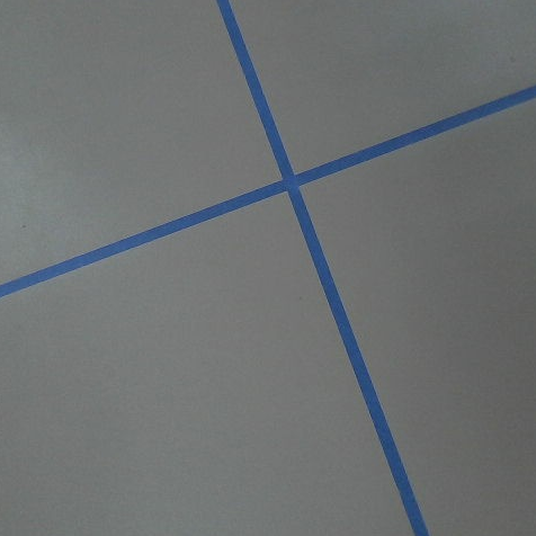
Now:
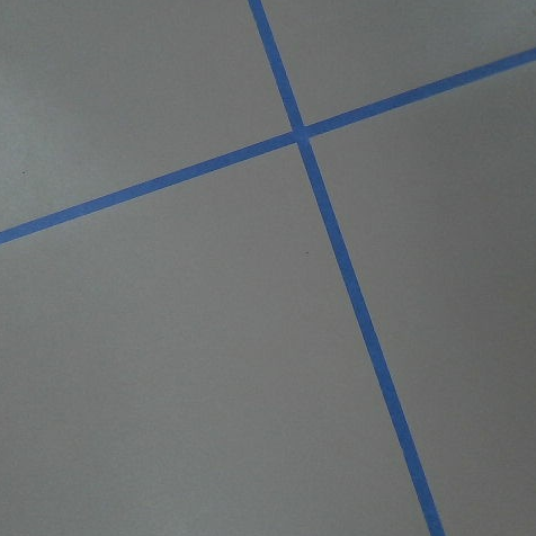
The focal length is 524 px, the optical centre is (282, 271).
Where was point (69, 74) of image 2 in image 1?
[66, 130]
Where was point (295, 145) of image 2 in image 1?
[286, 194]
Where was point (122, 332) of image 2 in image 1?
[121, 381]
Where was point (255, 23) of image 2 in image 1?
[244, 76]
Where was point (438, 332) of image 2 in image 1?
[431, 373]
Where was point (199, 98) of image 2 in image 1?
[192, 150]
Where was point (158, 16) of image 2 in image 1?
[151, 72]
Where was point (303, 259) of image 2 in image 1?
[297, 304]
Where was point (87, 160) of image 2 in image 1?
[85, 213]
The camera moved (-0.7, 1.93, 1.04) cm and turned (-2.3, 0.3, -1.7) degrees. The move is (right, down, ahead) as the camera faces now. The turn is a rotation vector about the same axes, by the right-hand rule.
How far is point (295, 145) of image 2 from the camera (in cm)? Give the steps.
Match in image 1: (286, 194)
Lens distortion: small
Corrected for the turn = (286, 194) rotated by (2.3, -0.3, 1.7) degrees = (286, 172)
Parallax in y = 172 − 145 = 27 px
Pixels from centre = 172 − 271 = -99 px
Depth = (focal length × move down − pixels from centre × move ahead) / parallax = (524 × 1.93 − (-99) × 1.04) / 27 = (1011.32 − (-102.96)) / 27 = 1114.28 / 27 = 41.3 cm
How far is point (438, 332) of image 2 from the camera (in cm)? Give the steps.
Match in image 1: (431, 373)
Lens distortion: small
Corrected for the turn = (431, 373) rotated by (2.3, -0.3, 1.7) degrees = (424, 355)
Parallax in y = 355 − 332 = 23 px
Pixels from centre = 355 − 271 = 84 px
Depth = (focal length × move down − pixels from centre × move ahead) / parallax = (524 × 1.93 − 84 × 1.04) / 23 = (1011.32 − 87.36) / 23 = 923.96 / 23 = 40.2 cm
